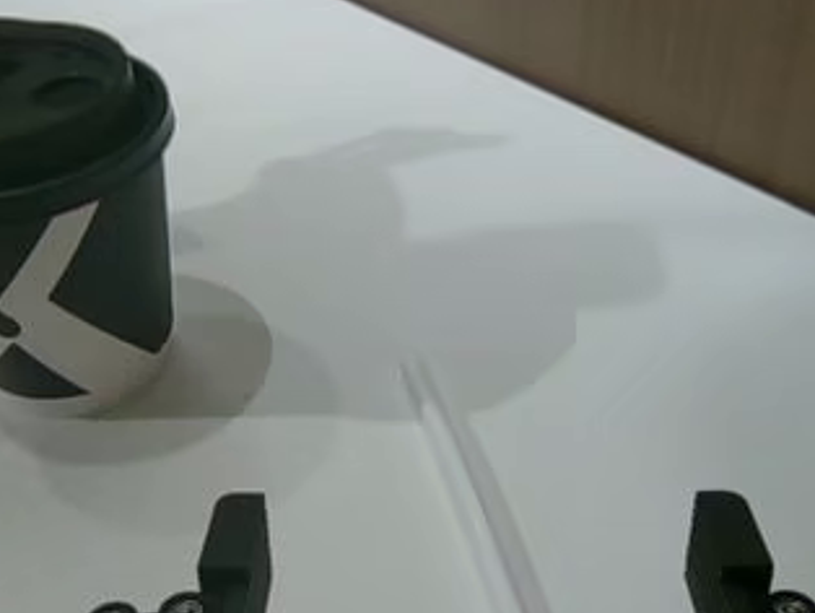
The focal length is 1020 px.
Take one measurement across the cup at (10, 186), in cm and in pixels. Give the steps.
True size ≈ 11.7 cm
Endpoints: (10, 22), (10, 401)
Apparent size = 401 - 22 = 379 px
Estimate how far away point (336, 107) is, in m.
0.48
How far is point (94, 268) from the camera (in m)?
0.29
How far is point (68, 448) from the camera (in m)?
0.32
